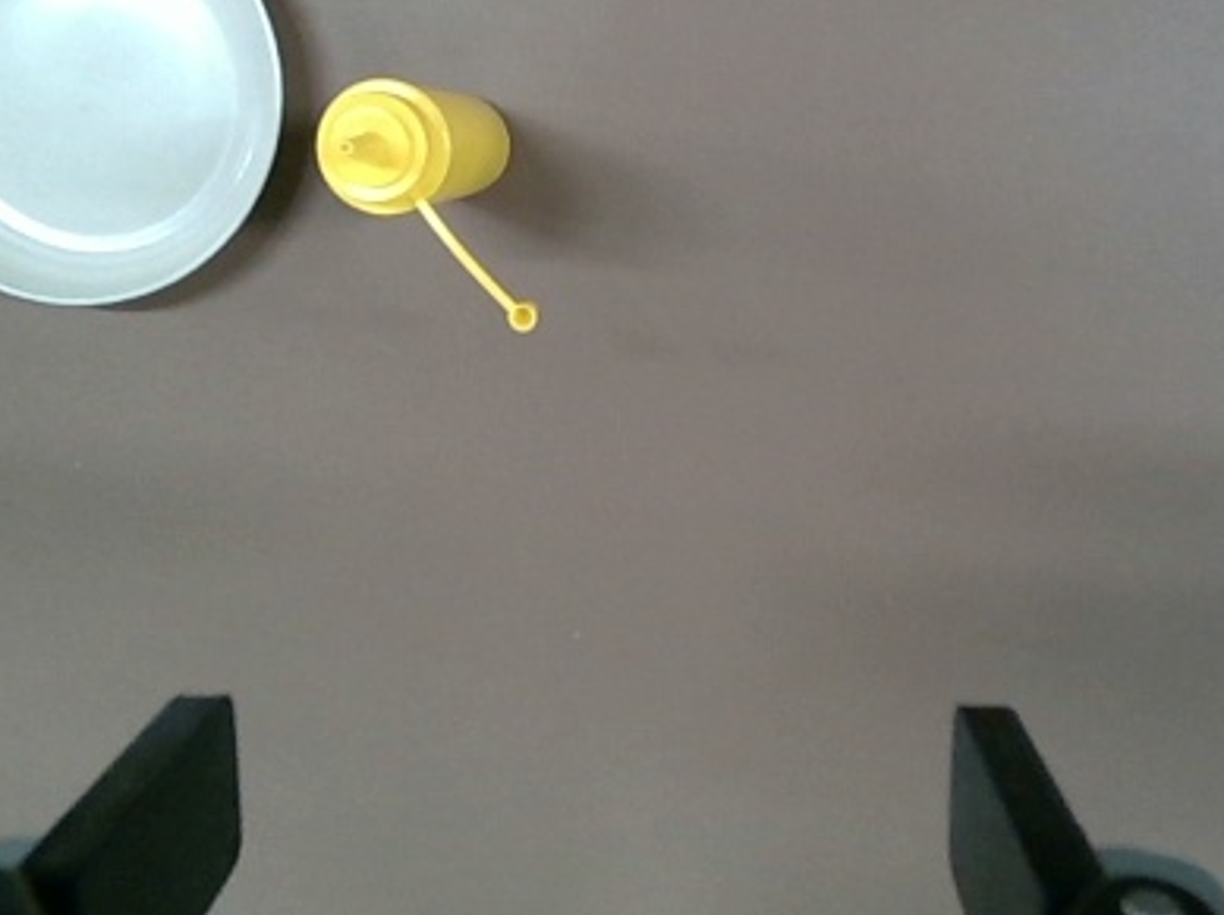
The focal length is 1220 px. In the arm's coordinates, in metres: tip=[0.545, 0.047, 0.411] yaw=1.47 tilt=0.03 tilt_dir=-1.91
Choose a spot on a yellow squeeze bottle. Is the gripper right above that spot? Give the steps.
Yellow squeeze bottle: at (413, 139)
Where the gripper would land: (685, 319)
Gap right in the picture ≈ -0.088 m
Gap up in the picture ≈ 0.085 m
Picture right, in the arm's axes = (cos(yaw), sin(yaw)) = (cos(1.47), sin(1.47)) = (0.101, 0.995)
Picture up, in the arm's axes = (-sin(yaw), cos(yaw)) = (-0.995, 0.101)
Move = gap right × picture right + gap up × picture up = -0.088 × (0.101, 0.995) + 0.085 × (-0.995, 0.101) = (-0.093, -0.079) m
Target = tip + move = (0.545, 0.047) + (-0.093, -0.079) = (0.452, -0.032) m
Distance to move = √((-0.093)² + (-0.079)²) = 0.122 m
Lined up (within 0.02 m)? 0.122 ≥ 0.02, so no
